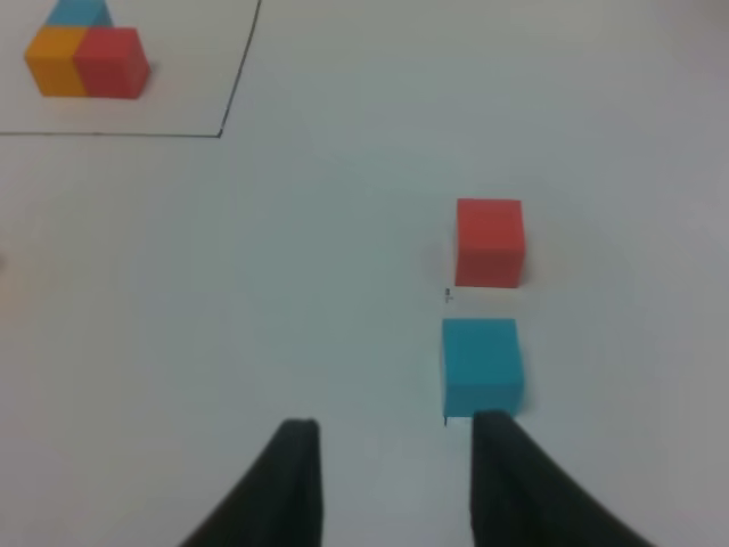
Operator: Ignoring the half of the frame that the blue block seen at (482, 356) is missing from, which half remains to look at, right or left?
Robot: right
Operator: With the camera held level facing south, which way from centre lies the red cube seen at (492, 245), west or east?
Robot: west
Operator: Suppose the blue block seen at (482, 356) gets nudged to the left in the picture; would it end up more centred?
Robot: yes
